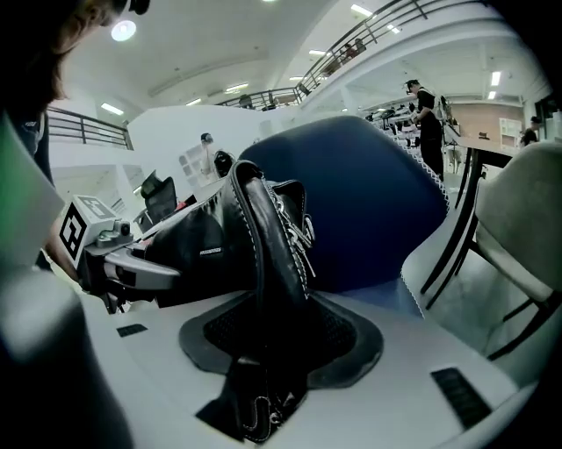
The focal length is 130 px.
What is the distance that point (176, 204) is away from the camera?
0.871 metres

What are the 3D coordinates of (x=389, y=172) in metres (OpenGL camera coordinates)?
(0.182, 0.088, -0.180)

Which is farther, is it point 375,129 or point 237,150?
point 237,150

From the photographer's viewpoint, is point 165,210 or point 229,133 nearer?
point 165,210

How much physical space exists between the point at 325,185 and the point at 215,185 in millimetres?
394

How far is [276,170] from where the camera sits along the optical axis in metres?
0.232

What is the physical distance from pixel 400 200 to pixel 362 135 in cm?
13.2

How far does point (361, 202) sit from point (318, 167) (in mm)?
98

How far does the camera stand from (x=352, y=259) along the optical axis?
0.261 meters

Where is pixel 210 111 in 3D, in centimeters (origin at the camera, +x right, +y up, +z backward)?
(-171.7, 271.7, -239.4)

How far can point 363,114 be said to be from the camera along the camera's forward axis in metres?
2.498

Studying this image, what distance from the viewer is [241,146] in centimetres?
293.6

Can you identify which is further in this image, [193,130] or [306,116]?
[306,116]

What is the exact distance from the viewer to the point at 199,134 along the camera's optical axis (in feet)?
7.739

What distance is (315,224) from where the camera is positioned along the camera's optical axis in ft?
0.813

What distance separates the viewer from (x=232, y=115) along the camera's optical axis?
270.8cm

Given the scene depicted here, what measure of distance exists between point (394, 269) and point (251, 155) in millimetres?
408

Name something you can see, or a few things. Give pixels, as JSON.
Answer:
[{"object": "person", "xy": [428, 119]}]
